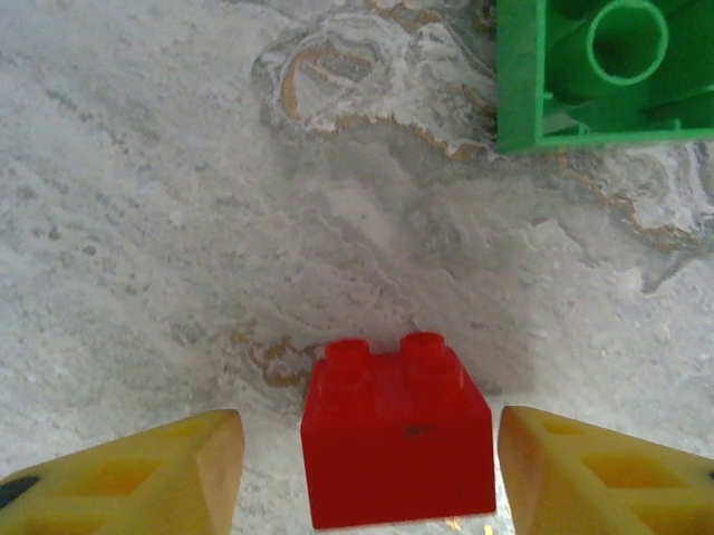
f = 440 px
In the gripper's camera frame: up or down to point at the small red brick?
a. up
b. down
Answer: a.
